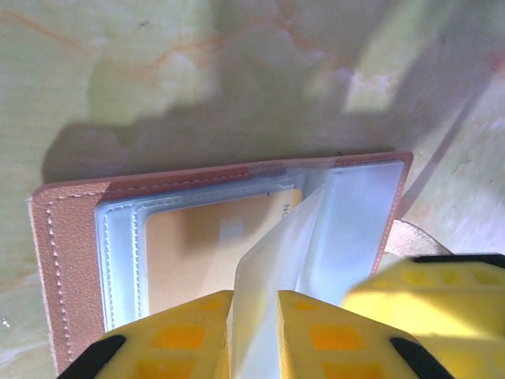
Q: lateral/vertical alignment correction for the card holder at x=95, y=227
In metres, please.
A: 0.040 m left, then 0.027 m up
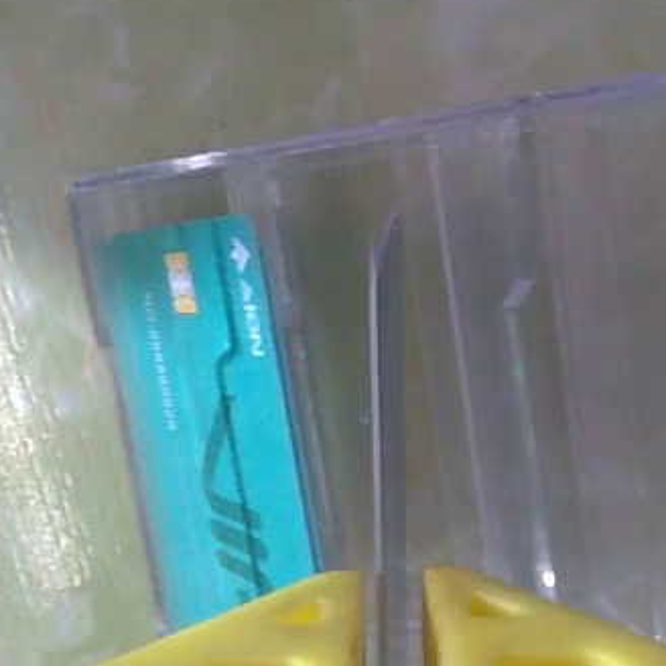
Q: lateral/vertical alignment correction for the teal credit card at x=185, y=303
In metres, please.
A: 0.035 m left, then 0.013 m up
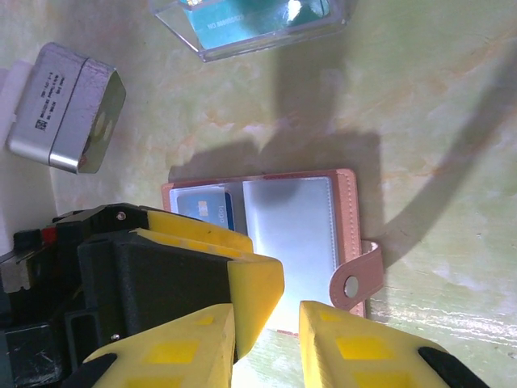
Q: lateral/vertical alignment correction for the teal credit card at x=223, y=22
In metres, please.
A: 0.025 m left, then 0.088 m up
